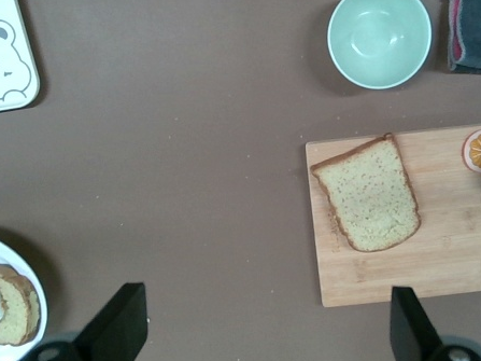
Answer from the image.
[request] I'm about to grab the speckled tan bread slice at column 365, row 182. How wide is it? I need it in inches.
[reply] roughly 4.3 in
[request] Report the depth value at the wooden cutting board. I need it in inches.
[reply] roughly 22.8 in
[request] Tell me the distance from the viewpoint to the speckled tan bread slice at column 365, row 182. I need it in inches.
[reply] roughly 20.9 in
